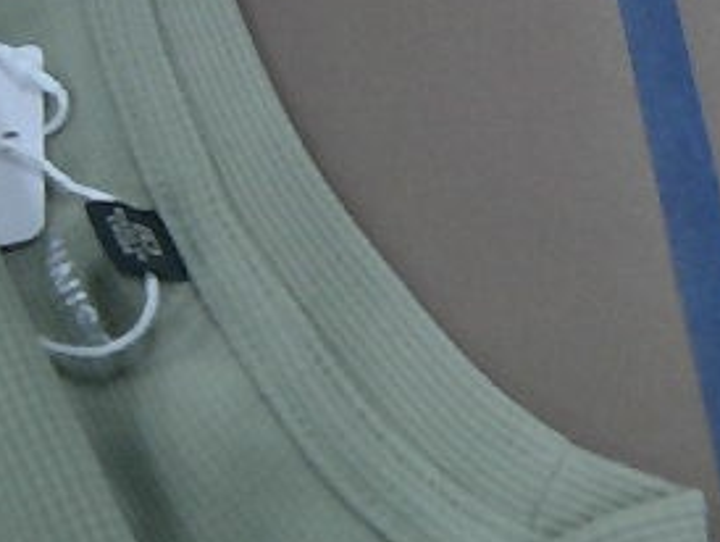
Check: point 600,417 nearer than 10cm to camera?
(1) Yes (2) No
(2)

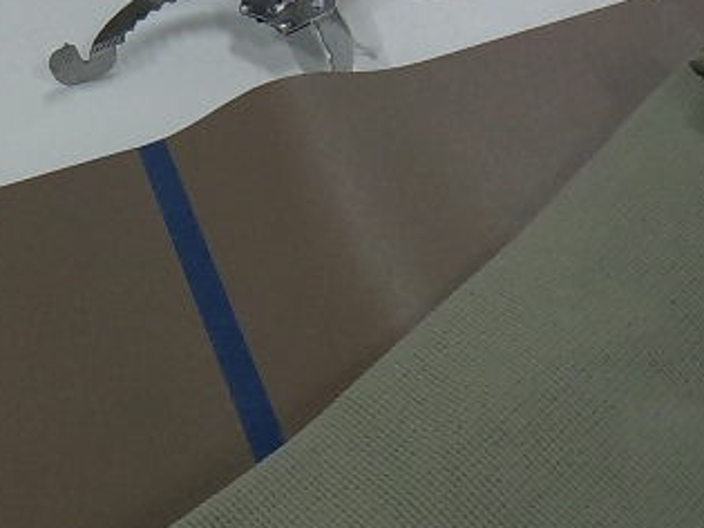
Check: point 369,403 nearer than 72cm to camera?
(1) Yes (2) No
(1)

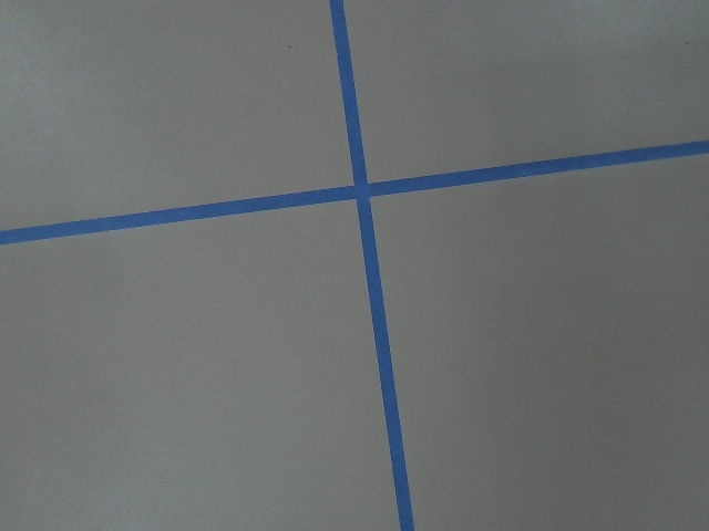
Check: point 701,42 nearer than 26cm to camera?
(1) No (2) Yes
(1)

